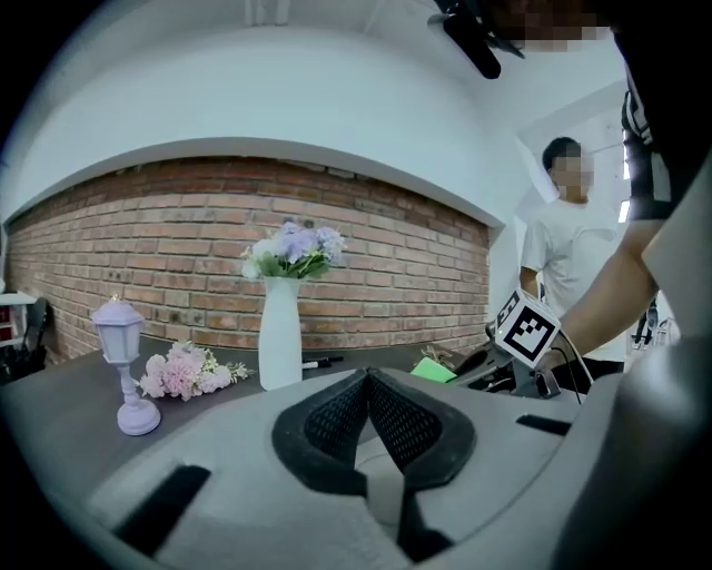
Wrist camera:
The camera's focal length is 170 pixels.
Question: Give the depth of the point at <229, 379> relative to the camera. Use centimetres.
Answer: The camera is 26.8 centimetres from the point at <229, 379>.

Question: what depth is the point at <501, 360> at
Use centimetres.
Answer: The depth is 17.2 centimetres.

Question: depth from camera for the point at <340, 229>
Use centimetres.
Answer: Close to 59.7 centimetres.

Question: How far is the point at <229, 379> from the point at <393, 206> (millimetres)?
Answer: About 783 millimetres apart.

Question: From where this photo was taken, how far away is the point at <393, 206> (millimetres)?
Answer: The camera is 675 millimetres from the point at <393, 206>.

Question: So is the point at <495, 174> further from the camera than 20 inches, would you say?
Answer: yes

